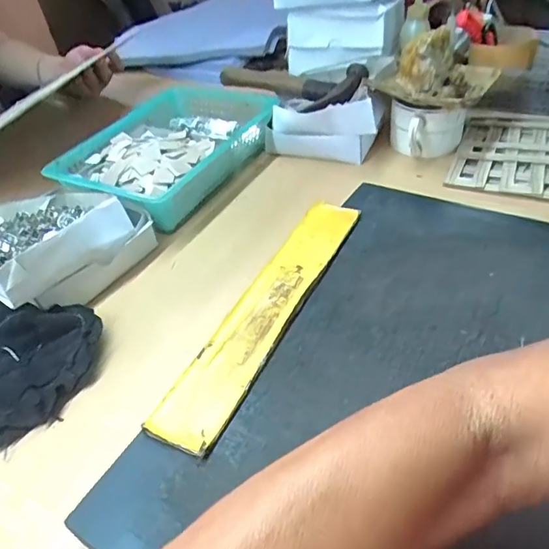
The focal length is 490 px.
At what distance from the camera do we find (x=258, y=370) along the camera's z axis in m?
0.340

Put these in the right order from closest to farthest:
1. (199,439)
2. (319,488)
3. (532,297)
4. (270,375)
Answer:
(319,488) < (199,439) < (270,375) < (532,297)

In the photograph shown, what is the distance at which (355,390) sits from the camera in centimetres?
32.0

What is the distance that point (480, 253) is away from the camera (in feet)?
1.365

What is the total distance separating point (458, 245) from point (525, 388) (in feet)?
0.842

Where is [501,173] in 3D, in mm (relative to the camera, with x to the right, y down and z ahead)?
(247, -110, 537)

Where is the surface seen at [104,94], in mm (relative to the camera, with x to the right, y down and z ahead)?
(-285, -302, 828)

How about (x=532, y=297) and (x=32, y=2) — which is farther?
(x=32, y=2)

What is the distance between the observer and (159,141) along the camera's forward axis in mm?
547

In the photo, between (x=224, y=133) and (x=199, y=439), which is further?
(x=224, y=133)

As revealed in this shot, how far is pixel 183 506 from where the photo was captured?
0.906 ft

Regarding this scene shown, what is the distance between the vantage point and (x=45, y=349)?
1.289ft

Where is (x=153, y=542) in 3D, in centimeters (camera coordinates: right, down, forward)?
(-6.5, 14.3, 26.4)

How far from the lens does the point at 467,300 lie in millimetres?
375

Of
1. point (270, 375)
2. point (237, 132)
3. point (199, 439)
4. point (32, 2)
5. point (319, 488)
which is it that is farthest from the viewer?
point (32, 2)

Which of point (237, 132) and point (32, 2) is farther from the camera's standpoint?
point (32, 2)

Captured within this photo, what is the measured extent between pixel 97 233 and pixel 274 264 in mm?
155

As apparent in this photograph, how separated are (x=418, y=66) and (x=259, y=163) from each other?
0.203 m

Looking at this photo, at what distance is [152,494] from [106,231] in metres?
0.235

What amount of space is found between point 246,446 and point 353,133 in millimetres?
377

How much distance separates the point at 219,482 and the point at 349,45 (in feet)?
1.750

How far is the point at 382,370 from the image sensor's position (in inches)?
13.05

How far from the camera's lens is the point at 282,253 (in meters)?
0.426
